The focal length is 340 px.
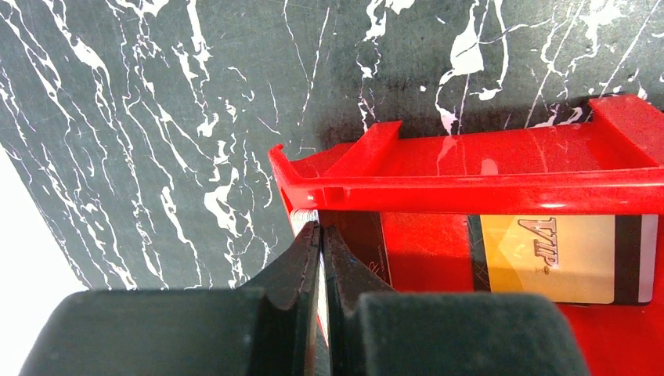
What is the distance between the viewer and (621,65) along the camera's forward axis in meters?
0.13

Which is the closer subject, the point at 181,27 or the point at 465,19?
the point at 465,19

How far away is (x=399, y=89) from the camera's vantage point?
164 millimetres

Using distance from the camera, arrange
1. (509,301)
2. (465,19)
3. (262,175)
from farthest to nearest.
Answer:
(262,175) > (465,19) > (509,301)

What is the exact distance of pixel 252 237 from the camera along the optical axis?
251 millimetres

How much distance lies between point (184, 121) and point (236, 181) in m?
0.05

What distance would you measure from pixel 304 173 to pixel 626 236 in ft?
0.47

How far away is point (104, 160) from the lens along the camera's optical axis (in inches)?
10.95

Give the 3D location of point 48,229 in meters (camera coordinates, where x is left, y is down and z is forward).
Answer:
(0.311, 0.043, 0.375)

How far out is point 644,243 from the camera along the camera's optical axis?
0.14 m

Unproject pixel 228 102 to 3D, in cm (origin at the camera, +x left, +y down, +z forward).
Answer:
(5.9, -5.4, 20.6)

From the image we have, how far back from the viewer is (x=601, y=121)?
120 mm

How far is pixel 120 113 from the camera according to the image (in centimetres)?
24.6

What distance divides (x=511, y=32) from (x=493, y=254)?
0.348 feet

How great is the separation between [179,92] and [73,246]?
27.0cm

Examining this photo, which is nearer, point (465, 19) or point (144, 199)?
point (465, 19)

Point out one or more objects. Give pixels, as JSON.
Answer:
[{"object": "thin pale card", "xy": [303, 215]}]

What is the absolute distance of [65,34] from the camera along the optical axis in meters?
0.23
